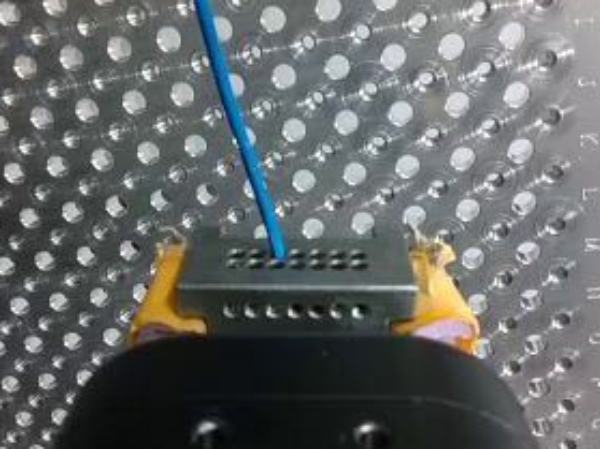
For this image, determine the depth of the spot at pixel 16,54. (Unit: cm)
25.3

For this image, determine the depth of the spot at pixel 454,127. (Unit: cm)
23.7

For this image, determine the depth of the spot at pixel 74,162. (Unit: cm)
26.5

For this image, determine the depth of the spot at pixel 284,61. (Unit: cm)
23.8

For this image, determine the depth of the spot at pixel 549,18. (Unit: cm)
21.9

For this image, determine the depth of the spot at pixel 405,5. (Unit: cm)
22.4

